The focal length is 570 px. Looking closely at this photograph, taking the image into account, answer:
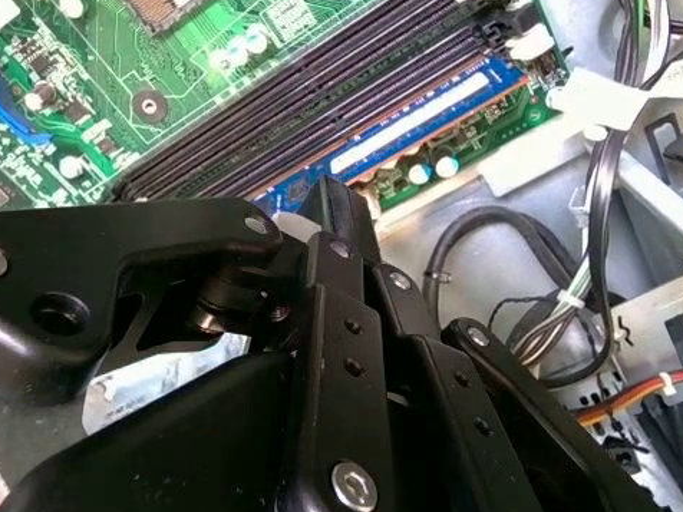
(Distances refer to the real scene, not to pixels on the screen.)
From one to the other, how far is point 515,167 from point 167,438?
0.181 m

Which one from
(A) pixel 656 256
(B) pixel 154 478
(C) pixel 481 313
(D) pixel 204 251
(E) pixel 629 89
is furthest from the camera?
(C) pixel 481 313

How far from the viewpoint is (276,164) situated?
19.7 cm

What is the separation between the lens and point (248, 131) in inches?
7.50

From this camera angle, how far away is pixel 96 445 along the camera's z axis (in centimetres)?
6.1

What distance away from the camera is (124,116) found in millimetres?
190

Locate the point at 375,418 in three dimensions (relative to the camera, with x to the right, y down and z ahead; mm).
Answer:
(4, 22, 78)

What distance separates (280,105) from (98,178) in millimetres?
74

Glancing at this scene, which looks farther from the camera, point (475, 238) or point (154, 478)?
point (475, 238)

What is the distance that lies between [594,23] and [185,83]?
140 millimetres

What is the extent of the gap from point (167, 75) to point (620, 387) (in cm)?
19.4

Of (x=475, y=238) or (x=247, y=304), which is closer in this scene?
(x=247, y=304)

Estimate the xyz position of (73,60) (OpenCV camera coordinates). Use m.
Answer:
(-0.088, -0.064, 0.178)

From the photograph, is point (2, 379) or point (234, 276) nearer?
point (2, 379)

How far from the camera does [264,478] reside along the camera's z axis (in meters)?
0.068

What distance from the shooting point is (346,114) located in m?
0.190

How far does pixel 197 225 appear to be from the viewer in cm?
10.1

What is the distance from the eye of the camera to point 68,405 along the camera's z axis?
0.071 m

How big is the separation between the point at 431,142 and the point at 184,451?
151 mm

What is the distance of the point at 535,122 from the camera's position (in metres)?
0.202

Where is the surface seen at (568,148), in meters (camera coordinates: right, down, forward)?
(0.084, -0.040, 0.212)

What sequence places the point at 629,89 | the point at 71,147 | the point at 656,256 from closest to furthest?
the point at 629,89
the point at 71,147
the point at 656,256

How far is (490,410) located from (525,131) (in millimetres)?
139
